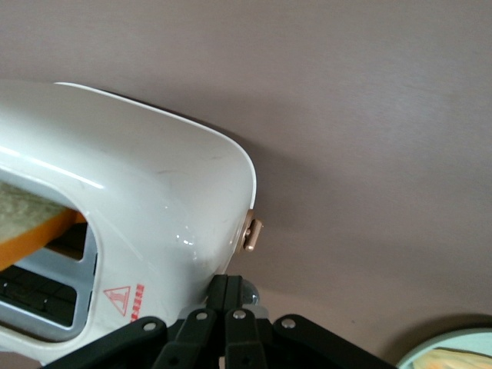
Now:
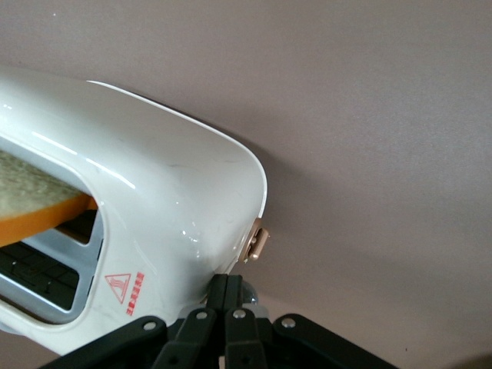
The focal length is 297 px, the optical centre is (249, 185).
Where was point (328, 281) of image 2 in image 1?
[269, 260]
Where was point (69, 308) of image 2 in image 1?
moved
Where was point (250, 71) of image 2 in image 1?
[163, 51]
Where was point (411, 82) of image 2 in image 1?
[326, 47]
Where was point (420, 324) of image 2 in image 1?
[364, 296]
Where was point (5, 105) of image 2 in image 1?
out of view
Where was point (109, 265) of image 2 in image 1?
moved
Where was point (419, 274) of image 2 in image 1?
[358, 245]
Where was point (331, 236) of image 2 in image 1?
[266, 214]
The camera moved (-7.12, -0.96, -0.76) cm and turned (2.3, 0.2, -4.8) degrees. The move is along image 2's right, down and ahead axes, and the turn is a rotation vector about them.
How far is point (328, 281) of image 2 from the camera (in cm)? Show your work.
Same point in image 1: (269, 260)
Lens distortion: small
Without the rotation = (269, 260) rotated by (-2.3, -0.2, 4.8) degrees = (261, 274)
Parallax in x = 261 - 328 = -67 px
Pixels from centre = 261 - 249 = 12 px
Depth = (focal length * move right - pixels from centre * move ahead) / parallax = (297 * (-7.12) - 12 * (-0.76)) / (-67) = (-2114.64 - (-9.12)) / (-67) = -2105.52 / (-67) = 31.4 cm
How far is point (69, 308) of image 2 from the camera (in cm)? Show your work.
Same point in image 1: it moved, so can't triangulate
Depth by eye ~ 15.4 cm
